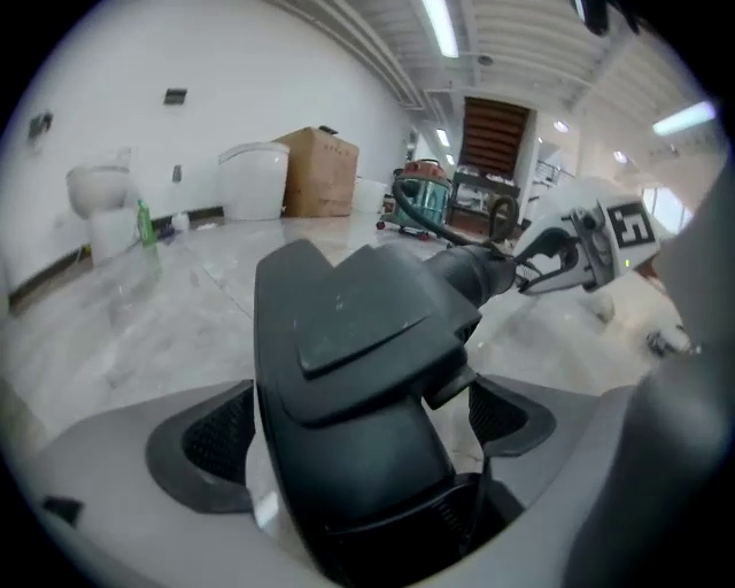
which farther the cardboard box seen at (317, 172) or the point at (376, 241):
the cardboard box seen at (317, 172)
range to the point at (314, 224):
91.5 cm
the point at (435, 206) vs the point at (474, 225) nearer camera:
the point at (435, 206)
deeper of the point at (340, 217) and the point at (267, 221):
the point at (340, 217)
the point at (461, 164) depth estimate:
351.8 cm
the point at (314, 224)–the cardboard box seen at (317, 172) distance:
51.8 cm
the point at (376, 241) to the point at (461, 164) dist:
480.3 cm
